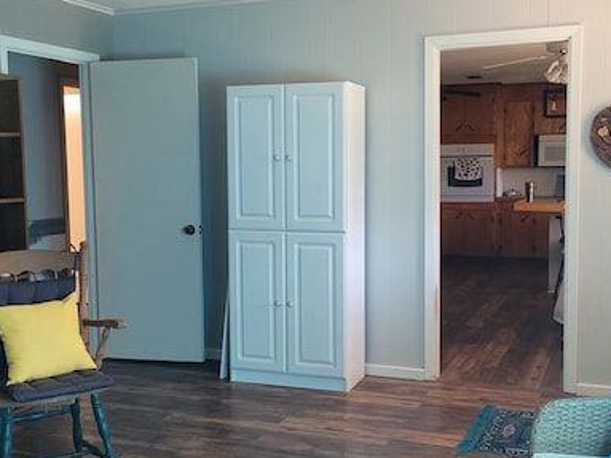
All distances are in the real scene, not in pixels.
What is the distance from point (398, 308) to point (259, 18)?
6.68ft

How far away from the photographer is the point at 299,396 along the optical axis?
15.0 ft

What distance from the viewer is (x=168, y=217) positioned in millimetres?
5217

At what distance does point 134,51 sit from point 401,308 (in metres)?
2.51

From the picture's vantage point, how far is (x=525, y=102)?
33.1 ft

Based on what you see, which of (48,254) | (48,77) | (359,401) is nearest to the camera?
(48,254)

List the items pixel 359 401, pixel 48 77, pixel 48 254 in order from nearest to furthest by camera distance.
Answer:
pixel 48 254 → pixel 359 401 → pixel 48 77

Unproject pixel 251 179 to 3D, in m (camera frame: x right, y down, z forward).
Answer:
(-0.32, -0.29, 4.74)

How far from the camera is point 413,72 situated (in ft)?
15.5

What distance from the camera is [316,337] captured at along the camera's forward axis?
467 centimetres

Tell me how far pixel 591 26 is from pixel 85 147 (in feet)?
10.7

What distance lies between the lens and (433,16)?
4.65 meters

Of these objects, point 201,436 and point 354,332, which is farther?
point 354,332

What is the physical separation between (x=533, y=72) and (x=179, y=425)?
6.34 meters

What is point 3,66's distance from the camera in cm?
465

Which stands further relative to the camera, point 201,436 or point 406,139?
point 406,139

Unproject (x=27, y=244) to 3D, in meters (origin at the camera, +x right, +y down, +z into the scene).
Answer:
(-1.56, 0.09, 4.52)

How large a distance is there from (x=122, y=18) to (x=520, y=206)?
4180 mm

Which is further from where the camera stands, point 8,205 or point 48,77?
point 48,77

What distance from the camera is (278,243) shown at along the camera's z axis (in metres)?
4.71

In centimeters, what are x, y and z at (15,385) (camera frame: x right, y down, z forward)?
(-116, 63, 323)

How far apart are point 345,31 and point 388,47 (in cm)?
30

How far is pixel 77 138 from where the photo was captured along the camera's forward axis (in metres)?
6.95
